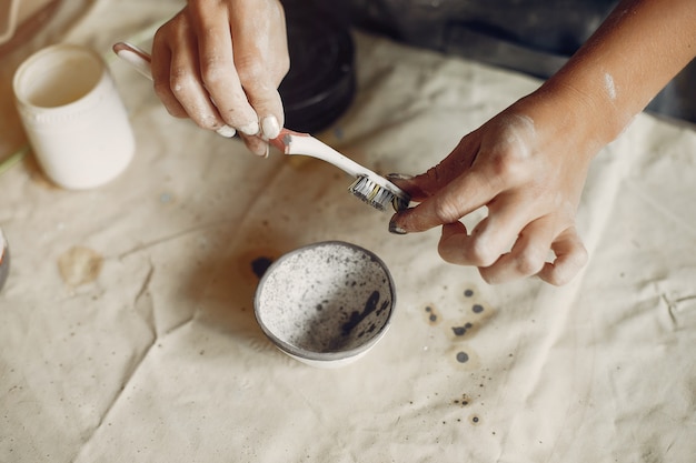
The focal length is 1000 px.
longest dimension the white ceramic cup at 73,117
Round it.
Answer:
The longest side of the white ceramic cup at 73,117 is approximately 9cm.
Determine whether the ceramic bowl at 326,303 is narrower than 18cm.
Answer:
Yes.
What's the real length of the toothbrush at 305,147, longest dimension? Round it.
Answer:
Physically, the toothbrush at 305,147 is about 18cm in length.
